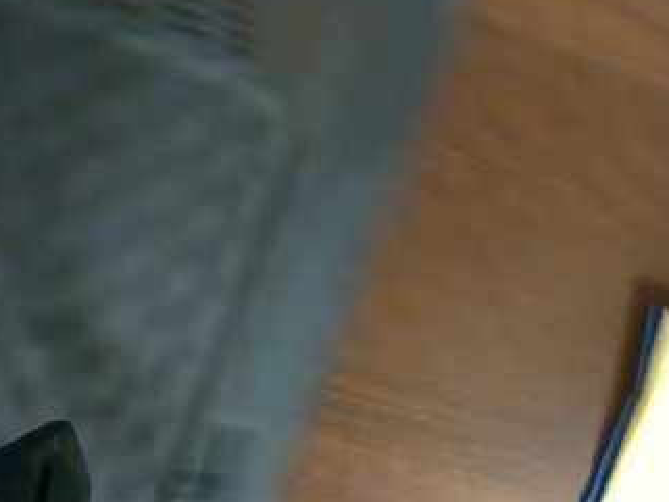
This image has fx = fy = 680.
Measured from the fingertips, the large grey plastic basket seen at x=98, y=34 is three hundred fifty-six millimetres away.
